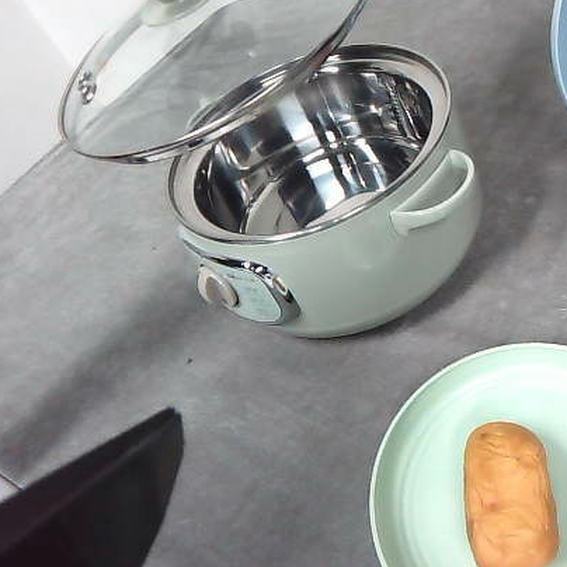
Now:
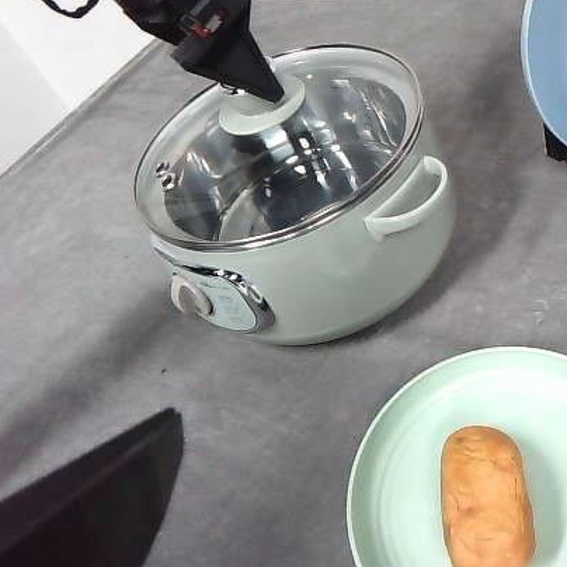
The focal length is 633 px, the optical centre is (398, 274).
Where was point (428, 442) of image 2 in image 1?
[451, 437]
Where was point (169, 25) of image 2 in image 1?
moved
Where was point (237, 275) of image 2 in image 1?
[263, 267]
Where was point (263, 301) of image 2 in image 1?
[288, 293]
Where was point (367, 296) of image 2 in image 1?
[391, 290]
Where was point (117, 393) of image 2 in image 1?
[144, 382]
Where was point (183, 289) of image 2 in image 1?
[210, 281]
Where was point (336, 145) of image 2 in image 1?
[362, 138]
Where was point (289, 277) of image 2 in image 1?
[315, 270]
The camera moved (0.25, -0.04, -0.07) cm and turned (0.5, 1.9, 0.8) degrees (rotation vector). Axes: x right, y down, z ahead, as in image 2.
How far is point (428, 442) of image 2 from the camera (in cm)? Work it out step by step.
In image 1: (451, 437)
Lens distortion: small
Corrected for the turn = (451, 437) rotated by (-0.5, -1.9, -0.8) degrees = (432, 442)
Shift in x = 432 − 428 = 4 px, too small to triangulate
Depth ≈ 43.9 cm
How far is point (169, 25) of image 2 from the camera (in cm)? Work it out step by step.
In image 1: it moved, so can't triangulate
Depth ≈ 42.1 cm
